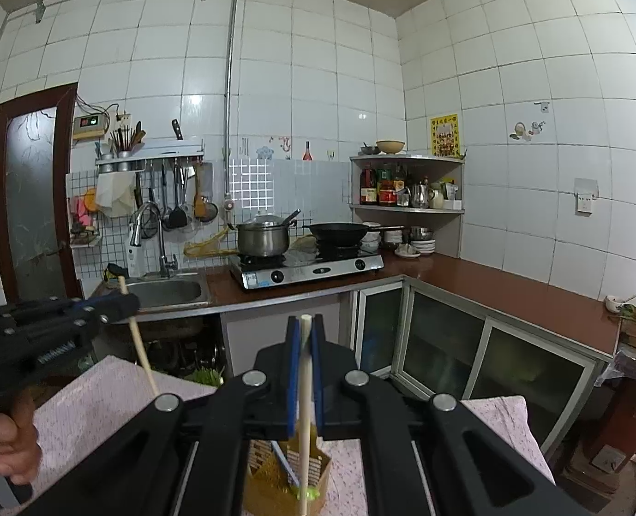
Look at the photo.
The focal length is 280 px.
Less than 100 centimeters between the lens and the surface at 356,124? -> No
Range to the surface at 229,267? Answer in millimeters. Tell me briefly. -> The z-distance from the camera to the surface at 229,267 is 1518 millimeters.
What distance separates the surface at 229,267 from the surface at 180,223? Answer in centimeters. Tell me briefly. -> The surface at 229,267 and the surface at 180,223 sit about 37.5 centimeters from each other.
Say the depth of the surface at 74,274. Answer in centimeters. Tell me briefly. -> Measured from the camera, the surface at 74,274 is 116.8 centimeters away.
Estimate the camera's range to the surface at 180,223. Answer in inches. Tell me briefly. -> Looking through the camera, the surface at 180,223 is about 50.4 inches away.
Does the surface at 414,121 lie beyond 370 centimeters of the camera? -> No
